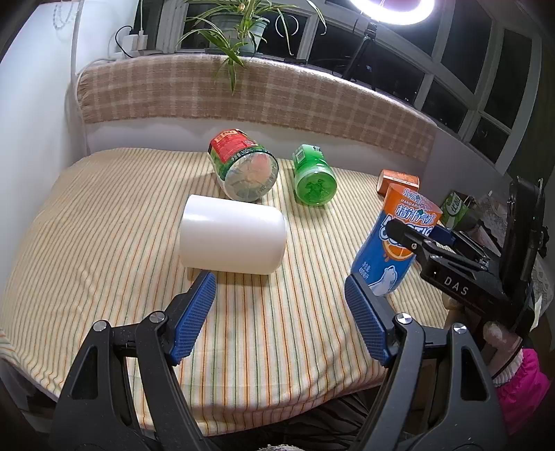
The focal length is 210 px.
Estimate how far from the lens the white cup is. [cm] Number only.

17.3

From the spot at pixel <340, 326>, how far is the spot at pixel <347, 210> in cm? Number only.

20.1

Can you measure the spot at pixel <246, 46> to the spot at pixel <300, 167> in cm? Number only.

32.9

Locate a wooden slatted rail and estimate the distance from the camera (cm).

No wooden slatted rail in view

